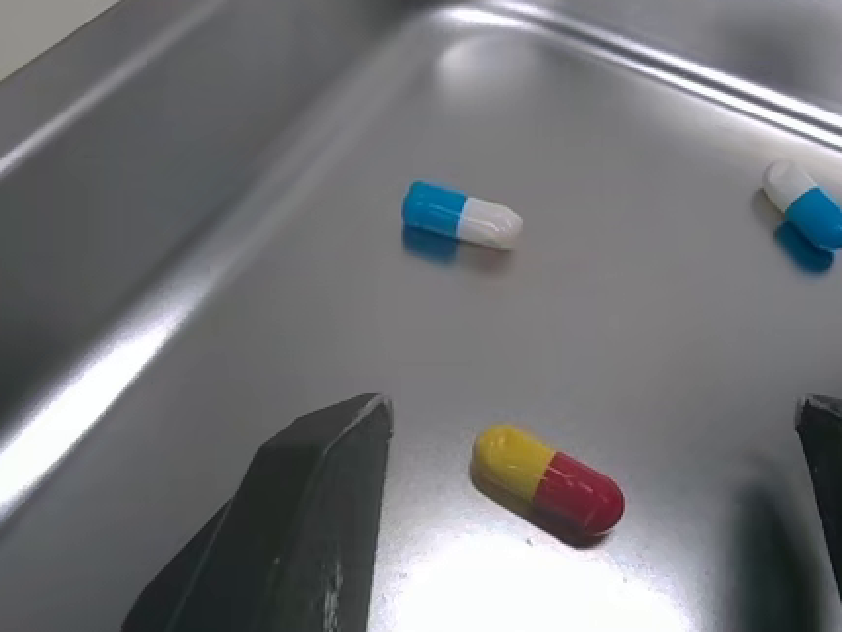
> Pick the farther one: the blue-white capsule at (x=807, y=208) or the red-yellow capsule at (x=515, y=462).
the blue-white capsule
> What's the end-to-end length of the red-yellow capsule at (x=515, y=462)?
2.1 centimetres
